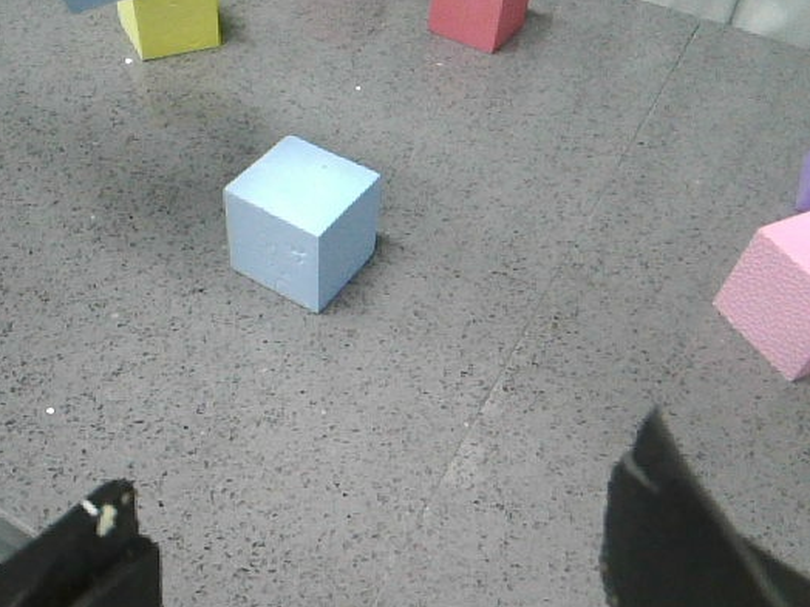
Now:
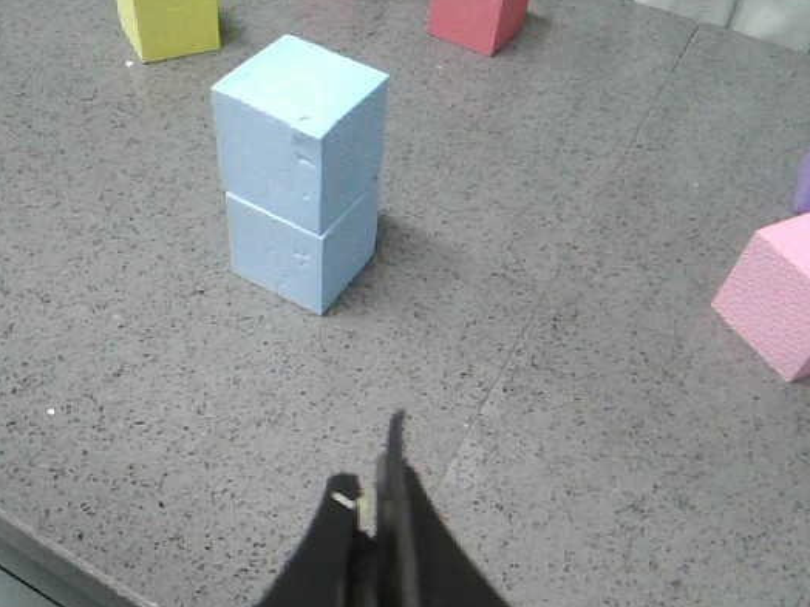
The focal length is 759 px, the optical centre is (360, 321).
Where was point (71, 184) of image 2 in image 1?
[71, 182]
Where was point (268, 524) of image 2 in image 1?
[267, 523]
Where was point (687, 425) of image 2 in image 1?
[688, 424]
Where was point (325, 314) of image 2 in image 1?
[323, 312]
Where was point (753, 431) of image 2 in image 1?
[755, 430]
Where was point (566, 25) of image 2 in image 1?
[567, 22]
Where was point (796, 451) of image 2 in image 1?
[798, 451]
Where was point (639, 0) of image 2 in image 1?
out of view
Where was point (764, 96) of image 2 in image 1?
[766, 93]
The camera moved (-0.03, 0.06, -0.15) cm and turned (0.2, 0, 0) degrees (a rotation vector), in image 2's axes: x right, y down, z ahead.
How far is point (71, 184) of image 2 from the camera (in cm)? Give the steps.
Match in image 1: (71, 182)
Lens distortion: small
Corrected for the turn = (71, 182) rotated by (-0.2, 0, 0) degrees = (71, 185)
Shift in y = 185 - 184 = 1 px, too small to triangulate
Estimated depth ~ 47.4 cm
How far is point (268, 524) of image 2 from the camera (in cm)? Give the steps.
Match in image 1: (267, 523)
Lens distortion: small
Corrected for the turn = (267, 523) rotated by (-0.2, 0, 0) degrees = (267, 526)
Shift in y = 526 - 524 = 2 px, too small to triangulate
Estimated depth ~ 33.6 cm
